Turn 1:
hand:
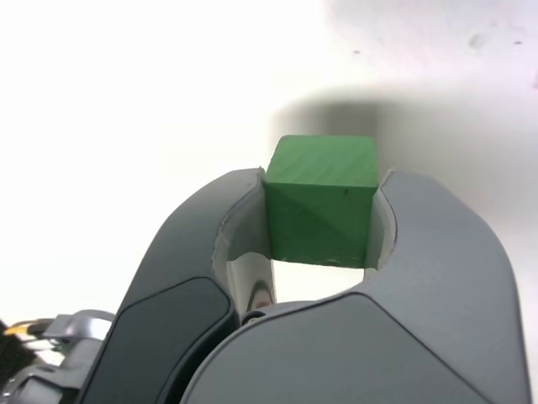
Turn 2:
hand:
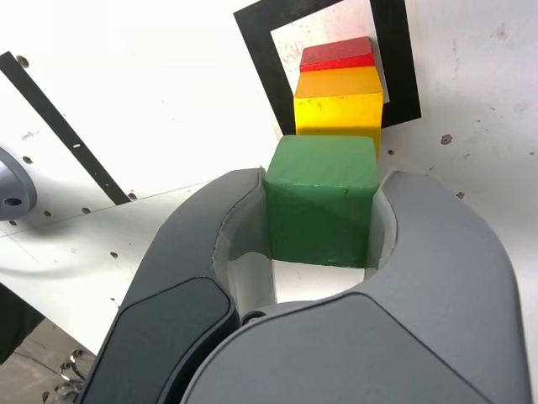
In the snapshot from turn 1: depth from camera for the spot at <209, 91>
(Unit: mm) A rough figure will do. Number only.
215
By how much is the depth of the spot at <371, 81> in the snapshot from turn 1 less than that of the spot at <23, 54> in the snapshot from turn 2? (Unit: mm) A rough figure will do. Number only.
48
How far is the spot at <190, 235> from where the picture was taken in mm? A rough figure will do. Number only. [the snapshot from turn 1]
87
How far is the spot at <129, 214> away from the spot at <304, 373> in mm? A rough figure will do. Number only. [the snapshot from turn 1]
273
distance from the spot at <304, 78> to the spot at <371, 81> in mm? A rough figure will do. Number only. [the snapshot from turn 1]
40
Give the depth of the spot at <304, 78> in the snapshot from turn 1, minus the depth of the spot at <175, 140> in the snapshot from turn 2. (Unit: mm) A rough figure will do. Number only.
-71
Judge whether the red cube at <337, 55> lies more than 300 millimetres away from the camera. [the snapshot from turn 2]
No
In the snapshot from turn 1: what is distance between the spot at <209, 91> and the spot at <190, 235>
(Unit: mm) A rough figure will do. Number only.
153
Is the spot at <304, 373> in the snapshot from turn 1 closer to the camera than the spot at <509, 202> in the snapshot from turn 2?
Yes
